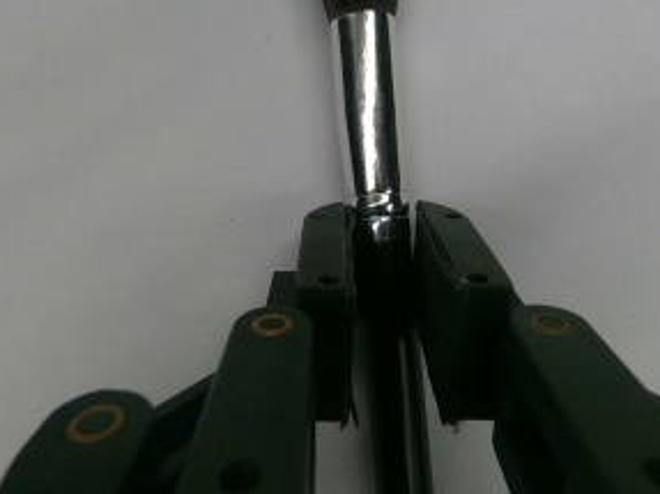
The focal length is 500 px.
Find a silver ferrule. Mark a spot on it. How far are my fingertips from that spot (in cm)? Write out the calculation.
Where the fingertips would meet: at (374, 251), depth ≈ 11.4 cm
Silver ferrule: at (362, 28), depth ≈ 8.8 cm
Forward = object depth - fingertip depth = 8.8 - 11.4 = -2.6 cm
Right of the fingertips ≈ -0.4 cm
Down from the fingertips ≈ -4.1 cm
Distance = sqrt(forward^2 + right^2 + down^2) = sqrt((-2.6)^2 + (-0.4)^2 + (-4.1)^2) = 4.9 cm
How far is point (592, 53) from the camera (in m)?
0.111
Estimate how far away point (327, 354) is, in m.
0.074
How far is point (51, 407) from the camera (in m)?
0.109
